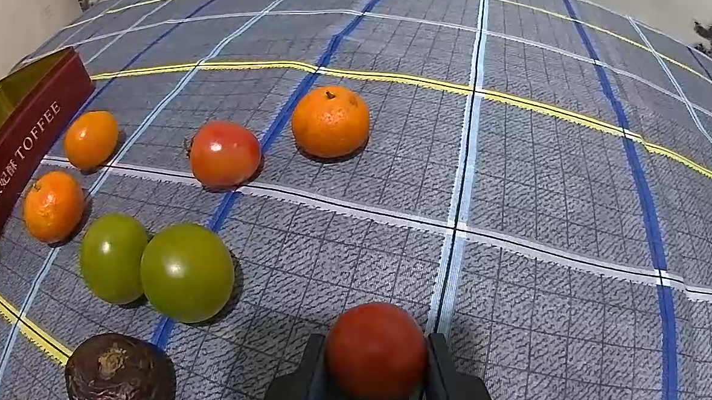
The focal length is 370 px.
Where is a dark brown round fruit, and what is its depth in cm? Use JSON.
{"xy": [118, 378], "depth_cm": 9.7}
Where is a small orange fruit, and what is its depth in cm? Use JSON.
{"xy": [330, 119], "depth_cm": 16.0}
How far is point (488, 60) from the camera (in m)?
0.235
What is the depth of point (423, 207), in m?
0.162
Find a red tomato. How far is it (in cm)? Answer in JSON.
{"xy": [226, 152], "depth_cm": 15.3}
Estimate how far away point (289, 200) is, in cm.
16.4
